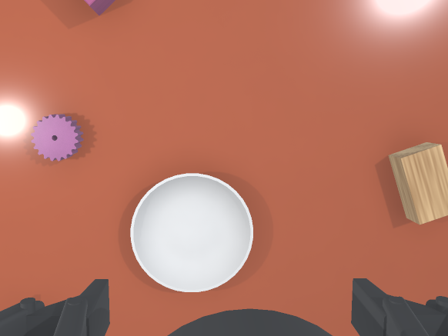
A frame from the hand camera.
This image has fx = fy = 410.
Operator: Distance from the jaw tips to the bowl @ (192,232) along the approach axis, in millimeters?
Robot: 304 millimeters along the approach axis.
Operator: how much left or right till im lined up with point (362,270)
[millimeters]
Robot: Around 175 millimeters right.
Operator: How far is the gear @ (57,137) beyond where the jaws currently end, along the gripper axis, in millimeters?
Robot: It's 281 millimeters.
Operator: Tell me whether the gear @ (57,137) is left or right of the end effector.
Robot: Left, judging by the image.
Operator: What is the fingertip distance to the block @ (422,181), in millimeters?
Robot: About 366 millimeters.
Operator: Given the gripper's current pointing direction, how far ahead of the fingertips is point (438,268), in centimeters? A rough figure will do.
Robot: 32 centimeters from the fingertips.
